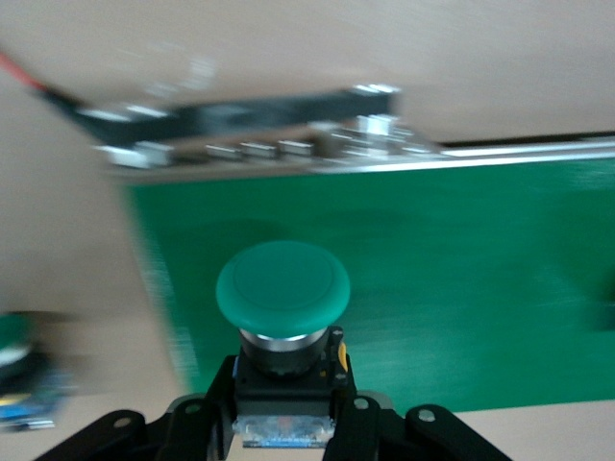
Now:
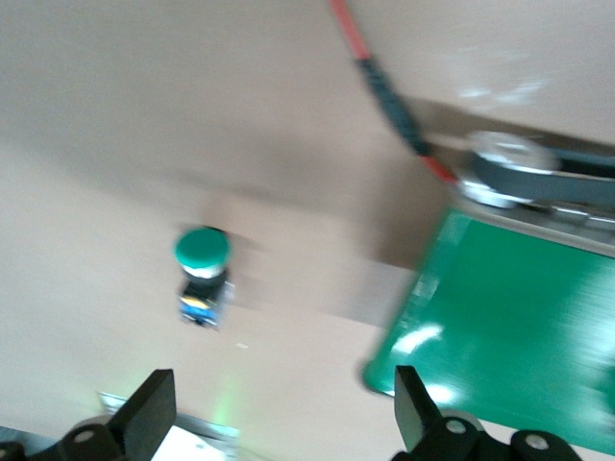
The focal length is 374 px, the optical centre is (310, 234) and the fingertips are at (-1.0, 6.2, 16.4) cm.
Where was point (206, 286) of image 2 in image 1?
[6, 379]
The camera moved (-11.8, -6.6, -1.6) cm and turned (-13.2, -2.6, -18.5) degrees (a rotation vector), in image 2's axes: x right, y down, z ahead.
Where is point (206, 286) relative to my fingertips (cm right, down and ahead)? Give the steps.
Match in image 1: (6, 379)
Lens distortion: small
Corrected for the turn = (6, 379) rotated by (13.2, 2.6, 18.5) degrees = (27, 192)
Disparity in x = 27 − 206 = -179 px
Pixels from centre = 27 − 310 = -283 px
Depth = (focal length × move right − pixels from centre × move ahead) ÷ disparity = (374 × (-11.8) − (-283) × (-1.6)) ÷ (-179) = (-4413.2 − 452.8) ÷ (-179) = -4866 ÷ (-179) = 27.2 cm
Right of the camera = (x − centre x) × depth ÷ focal length = (206 − 310) × 27.2 ÷ 374 = -7.6 cm
Down from the camera = (y − centre y) × depth ÷ focal length = (286 − 234) × 27.2 ÷ 374 = 3.8 cm
From the fingertips = (right, down, depth) − fingertips = (-7.6, 3.8, 27.2) − (-1.0, 6.2, 16.4) = (-6.6, -2.4, 10.8) cm
Between the fingers? no
